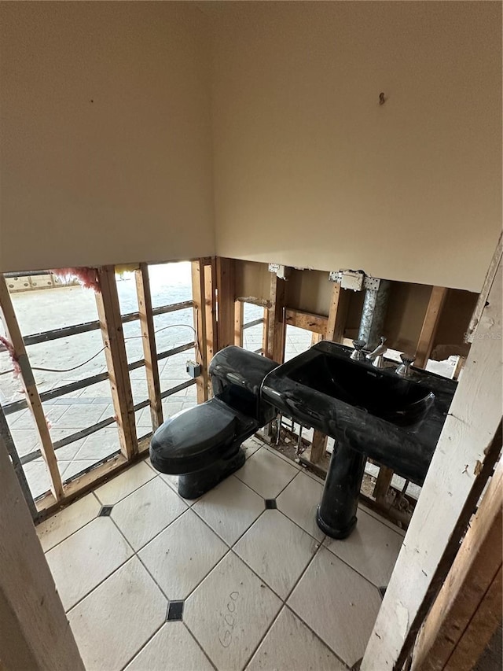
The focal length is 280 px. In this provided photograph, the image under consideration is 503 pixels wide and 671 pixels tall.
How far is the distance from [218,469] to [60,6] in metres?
2.36

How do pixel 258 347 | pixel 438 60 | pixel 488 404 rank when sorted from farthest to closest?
pixel 258 347 > pixel 438 60 > pixel 488 404

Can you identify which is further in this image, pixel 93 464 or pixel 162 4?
pixel 93 464

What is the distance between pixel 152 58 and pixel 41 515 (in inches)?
100

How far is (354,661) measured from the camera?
1.17 m

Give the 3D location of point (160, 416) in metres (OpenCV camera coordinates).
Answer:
(-0.69, 0.61, 2.12)

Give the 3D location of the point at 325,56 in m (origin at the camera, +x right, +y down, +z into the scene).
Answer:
(0.32, -1.20, 1.20)

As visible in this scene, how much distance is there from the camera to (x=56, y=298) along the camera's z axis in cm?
518

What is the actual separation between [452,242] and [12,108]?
178 cm

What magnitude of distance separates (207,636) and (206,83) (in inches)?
108

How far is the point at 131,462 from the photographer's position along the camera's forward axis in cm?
205

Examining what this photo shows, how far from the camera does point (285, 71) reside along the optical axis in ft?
4.33

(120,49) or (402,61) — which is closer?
(402,61)

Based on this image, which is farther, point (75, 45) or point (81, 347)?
point (81, 347)

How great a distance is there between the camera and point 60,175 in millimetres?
1227

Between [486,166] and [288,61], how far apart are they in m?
0.99

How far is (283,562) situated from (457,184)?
6.36 feet

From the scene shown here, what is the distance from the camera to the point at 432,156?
1070 mm

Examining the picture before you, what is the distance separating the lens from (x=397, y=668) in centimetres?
79

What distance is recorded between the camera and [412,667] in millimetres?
671

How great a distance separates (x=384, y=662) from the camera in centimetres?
85

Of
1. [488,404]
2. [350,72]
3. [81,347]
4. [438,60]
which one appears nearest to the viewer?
[488,404]

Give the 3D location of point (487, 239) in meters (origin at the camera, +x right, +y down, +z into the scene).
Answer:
(0.89, -0.36, 1.05)
